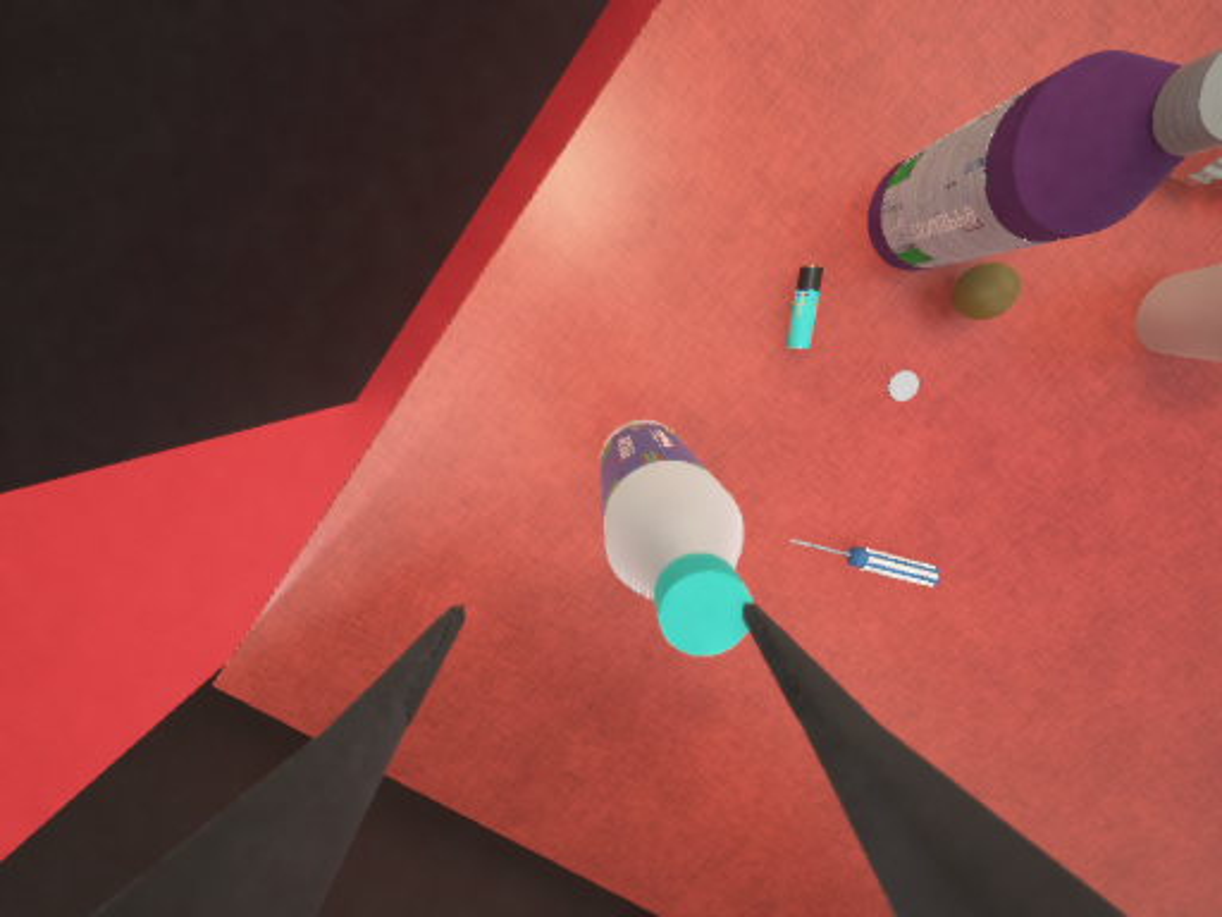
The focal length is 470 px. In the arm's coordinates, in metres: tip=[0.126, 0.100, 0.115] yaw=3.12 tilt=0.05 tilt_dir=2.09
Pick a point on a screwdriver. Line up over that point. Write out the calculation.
Screwdriver: pixel (884, 564)
Going straight down, the gripper lands at: (597, 454)
Error right in the picture ≈ 0.209 m
Error up in the picture ≈ -0.081 m
Picture right, in the arm's axes = (cos(yaw), sin(yaw)) = (cos(3.12), sin(3.12)) = (-1.000, 0.022)
Picture up, in the arm's axes = (-sin(yaw), cos(yaw)) = (-0.022, -1.000)
Move = error right × picture right + error up × picture up = 0.209 × (-1.000, 0.022) + (-0.081) × (-0.022, -1.000) = (-0.207, 0.086) m
Target = tip + move = (0.126, 0.100) + (-0.207, 0.086) = (-0.081, 0.186) m
Length of the move = √((-0.207)² + 0.086²) = 0.224 m
Lined up before moving (within 0.02 m)? 0.224 ≥ 0.02, so no
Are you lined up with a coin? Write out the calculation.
Coin: pixel (903, 385)
Going straight down, the gripper lands at: (597, 454)
Error right in the picture ≈ 0.212 m
Error up in the picture ≈ 0.048 m
Picture right, in the arm's axes = (cos(yaw), sin(yaw)) = (cos(3.12), sin(3.12)) = (-1.000, 0.022)
Picture up, in the arm's axes = (-sin(yaw), cos(yaw)) = (-0.022, -1.000)
Move = error right × picture right + error up × picture up = 0.212 × (-1.000, 0.022) + 0.048 × (-0.022, -1.000) = (-0.213, -0.043) m
Target = tip + move = (0.126, 0.100) + (-0.213, -0.043) = (-0.087, 0.057) m
Length of the move = √((-0.213)² + (-0.043)²) = 0.217 m
Lined up (within 0.02 m)? 0.217 ≥ 0.02, so no
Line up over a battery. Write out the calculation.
Battery: pixel (805, 306)
Going straight down, the gripper lands at: (597, 454)
Error right in the picture ≈ 0.133 m
Error up in the picture ≈ 0.099 m
Picture right, in the arm's axes = (cos(yaw), sin(yaw)) = (cos(3.12), sin(3.12)) = (-1.000, 0.022)
Picture up, in the arm's axes = (-sin(yaw), cos(yaw)) = (-0.022, -1.000)
Move = error right × picture right + error up × picture up = 0.133 × (-1.000, 0.022) + 0.099 × (-0.022, -1.000) = (-0.135, -0.096) m
Target = tip + move = (0.126, 0.100) + (-0.135, -0.096) = (-0.009, 0.004) m
Length of the move = √((-0.135)² + (-0.096)²) = 0.166 m
Lined up before moving (within 0.02 m)? 0.166 ≥ 0.02, so no
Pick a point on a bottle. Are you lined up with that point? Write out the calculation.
Bottle: pixel (671, 528)
Going straight down, the gripper lands at: (597, 454)
Error right in the picture ≈ 0.026 m
Error up in the picture ≈ 0.011 m (measured parallel to the ground, though from here the point appears below the landing spot)
Picture right, in the arm's axes = (cos(yaw), sin(yaw)) = (cos(3.12), sin(3.12)) = (-1.000, 0.022)
Picture up, in the arm's axes = (-sin(yaw), cos(yaw)) = (-0.022, -1.000)
Move = error right × picture right + error up × picture up = 0.026 × (-1.000, 0.022) + 0.011 × (-0.022, -1.000) = (-0.026, -0.010) m
Target = tip + move = (0.126, 0.100) + (-0.026, -0.010) = (0.100, 0.090) m
Length of the move = √((-0.026)² + (-0.010)²) = 0.028 m
Lined up (within 0.02 m)? 0.028 ≥ 0.02, so no
